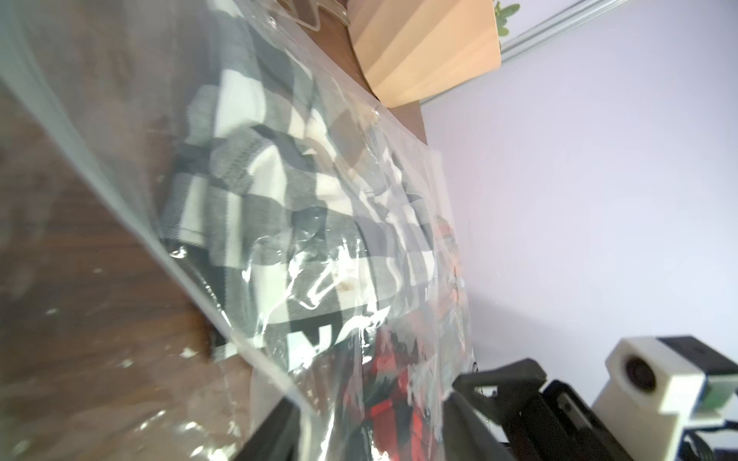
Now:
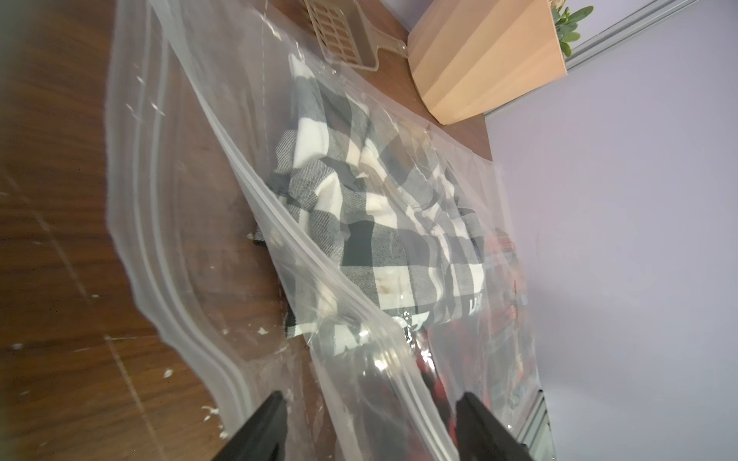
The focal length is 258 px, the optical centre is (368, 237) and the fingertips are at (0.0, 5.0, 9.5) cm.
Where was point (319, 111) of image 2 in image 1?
[251, 64]
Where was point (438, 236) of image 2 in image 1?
[393, 223]
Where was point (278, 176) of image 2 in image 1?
[192, 148]
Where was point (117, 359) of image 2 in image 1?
out of view
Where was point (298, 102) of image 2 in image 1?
[220, 48]
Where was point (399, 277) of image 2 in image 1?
[359, 271]
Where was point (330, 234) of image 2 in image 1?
[273, 225]
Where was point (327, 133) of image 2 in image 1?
[262, 95]
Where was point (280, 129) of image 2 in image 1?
[194, 83]
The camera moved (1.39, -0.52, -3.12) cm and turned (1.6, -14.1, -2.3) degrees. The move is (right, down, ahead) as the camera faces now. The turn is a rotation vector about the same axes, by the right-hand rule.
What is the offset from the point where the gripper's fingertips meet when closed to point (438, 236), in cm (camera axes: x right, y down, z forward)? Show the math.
In image 1: (393, 223)
Lens distortion: small
Without the rotation = (393, 223) rotated by (-1.6, 14.1, 2.3) degrees = (460, 232)
Shift in x = 460 - 438 = 22 px
Pixels from centre = 460 - 368 = 92 px
Depth = (focal length * move right - pixels from centre * move ahead) / shift = (258 * 1.39 - 92 * (-3.12)) / 22 = (358.62 - (-287.04)) / 22 = 645.66 / 22 = 29.3 cm
Right of the camera = (x - centre x) * depth / focal length = (438 - 368) * 29.3 / 258 = 7.9 cm
Down from the camera = (y - centre y) * depth / focal length = (236 - 237) * 29.3 / 258 = -0.1 cm
Offset = (right, down, depth) - fingertips = (7.9, -0.1, 29.3) - (0.0, 5.0, 9.5) = (7.9, -5.1, 19.8) cm
Between the fingers? no
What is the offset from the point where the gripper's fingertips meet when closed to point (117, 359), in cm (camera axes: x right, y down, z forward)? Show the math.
In image 1: out of view, so can't triangulate
Depth ~ 12.9 cm
Right of the camera ~ -12.6 cm
Down from the camera ~ 5.7 cm
Offset = (right, down, depth) - fingertips = (-12.6, 5.7, 12.9) - (0.0, 5.0, 9.5) = (-12.6, 0.7, 3.4) cm
Between the fingers? no
